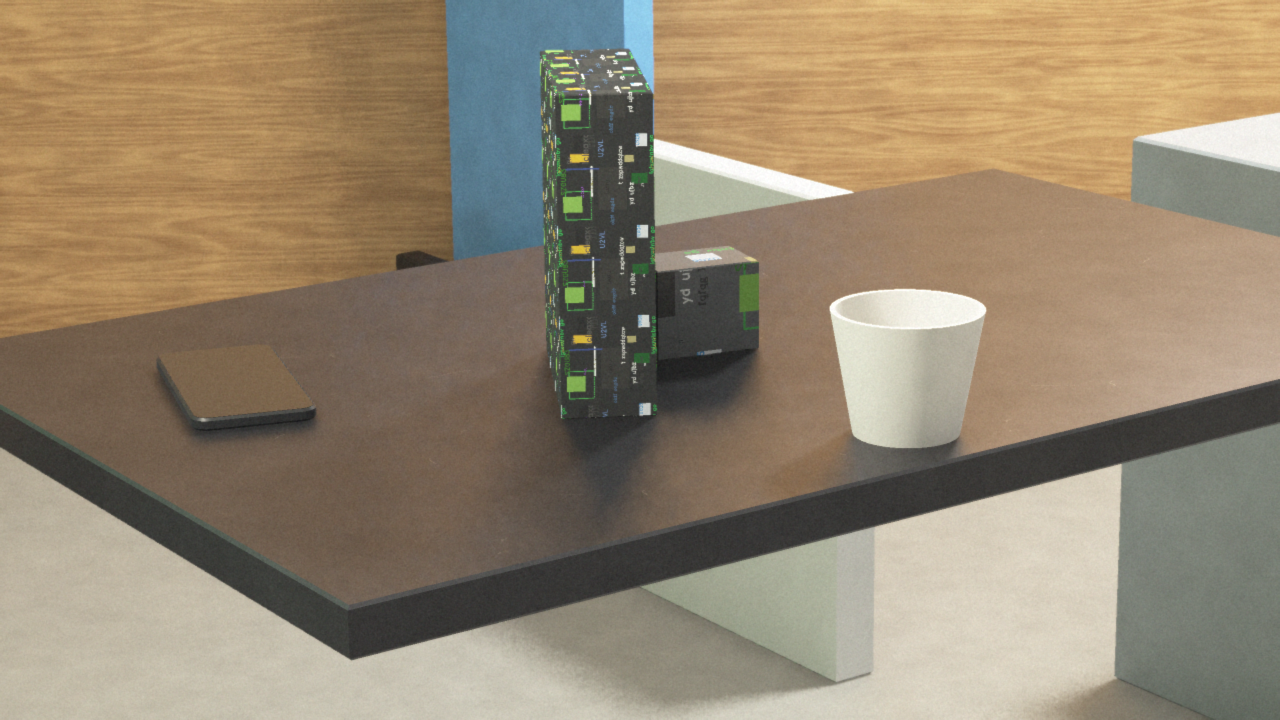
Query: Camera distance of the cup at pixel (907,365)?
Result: 1.64 metres
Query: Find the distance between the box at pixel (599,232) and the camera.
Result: 1.70 metres
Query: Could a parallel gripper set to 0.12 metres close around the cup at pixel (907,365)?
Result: yes
